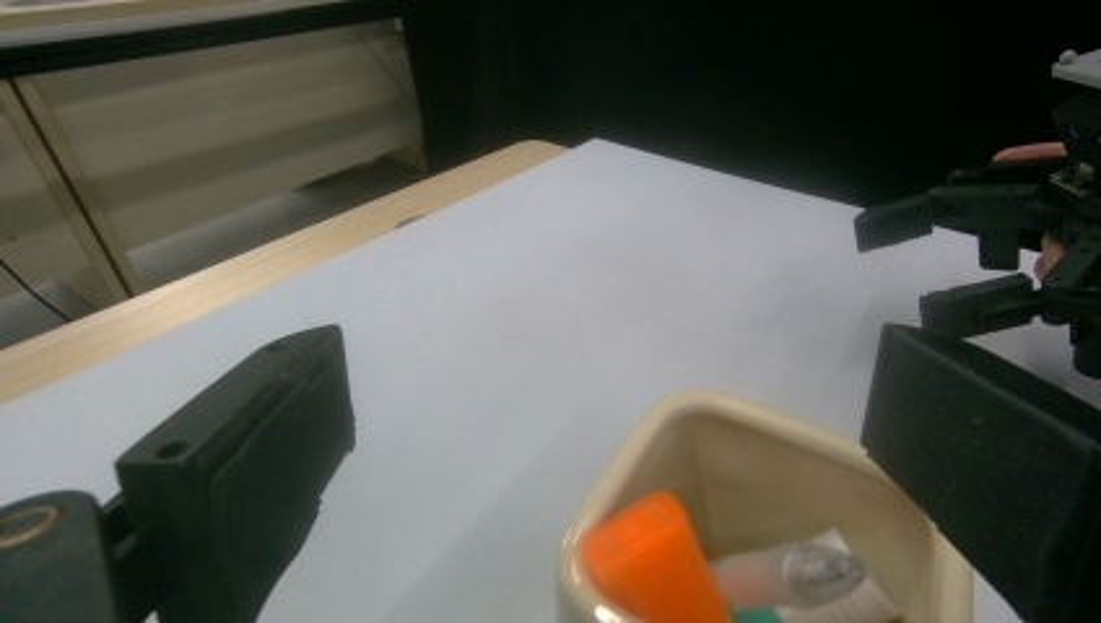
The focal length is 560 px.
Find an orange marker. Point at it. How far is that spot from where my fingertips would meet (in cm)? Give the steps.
Where the fingertips would meet: pixel (602, 344), depth ≈ 11.2 cm
Orange marker: pixel (645, 559), depth ≈ 12.1 cm
Ahead = object depth − fingertip depth = 12.1 − 11.2 = 0.9 cm
Right of the fingertips ≈ 1.0 cm
Down from the fingertips ≈ 4.7 cm
Total distance = √(ahead² + right² + down²) = √(0.9² + 1.0² + 4.7²) = 4.9 cm
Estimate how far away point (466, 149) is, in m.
1.601
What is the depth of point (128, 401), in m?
0.316
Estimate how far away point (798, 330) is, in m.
0.368
